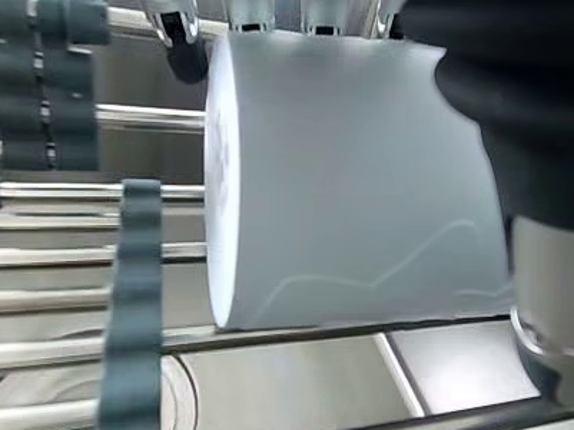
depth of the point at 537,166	2.3 inches
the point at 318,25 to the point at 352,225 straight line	3.5 inches
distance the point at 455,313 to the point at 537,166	2.6 inches
